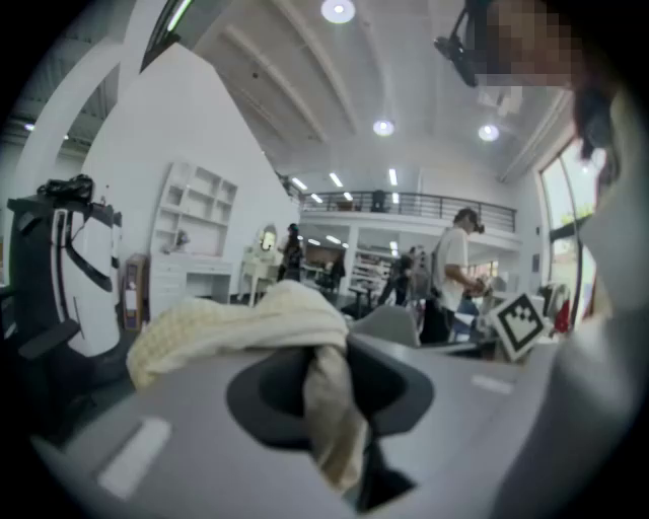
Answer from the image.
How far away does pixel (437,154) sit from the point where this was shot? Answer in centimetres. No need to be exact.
Its depth is about 391 centimetres.
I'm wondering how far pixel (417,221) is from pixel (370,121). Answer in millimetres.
Around 3849 millimetres.
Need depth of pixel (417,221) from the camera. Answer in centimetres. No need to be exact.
About 388 centimetres from the camera.
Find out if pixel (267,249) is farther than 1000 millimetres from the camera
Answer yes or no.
yes
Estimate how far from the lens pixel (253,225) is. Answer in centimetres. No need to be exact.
259 centimetres from the camera.
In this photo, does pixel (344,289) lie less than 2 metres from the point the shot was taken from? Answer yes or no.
no
